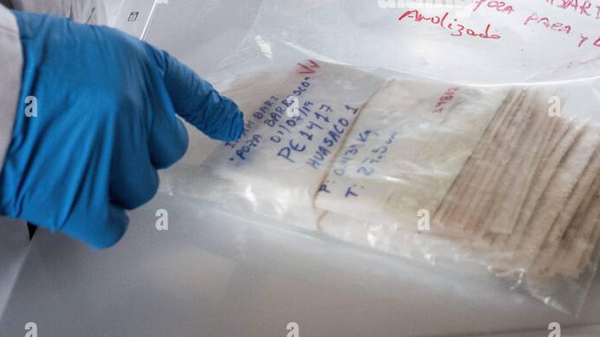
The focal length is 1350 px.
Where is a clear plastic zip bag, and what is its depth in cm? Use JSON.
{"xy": [466, 70], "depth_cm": 77.1}
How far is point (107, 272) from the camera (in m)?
0.681
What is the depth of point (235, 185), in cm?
70.5
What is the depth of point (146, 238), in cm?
69.9
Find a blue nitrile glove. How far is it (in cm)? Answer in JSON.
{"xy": [97, 127], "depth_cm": 64.5}
